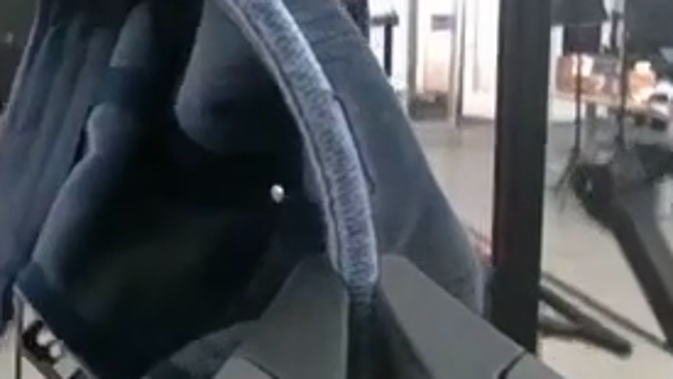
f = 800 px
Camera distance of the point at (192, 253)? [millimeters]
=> Its depth is about 135 mm.
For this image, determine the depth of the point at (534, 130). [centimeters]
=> It's 70.1 cm away.
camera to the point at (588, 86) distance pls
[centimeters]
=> I'd say 526.7 cm.
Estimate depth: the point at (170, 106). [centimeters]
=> That's 13.0 cm.
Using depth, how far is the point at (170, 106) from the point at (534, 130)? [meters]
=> Approximately 0.606 m.
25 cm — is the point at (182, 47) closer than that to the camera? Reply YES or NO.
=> YES
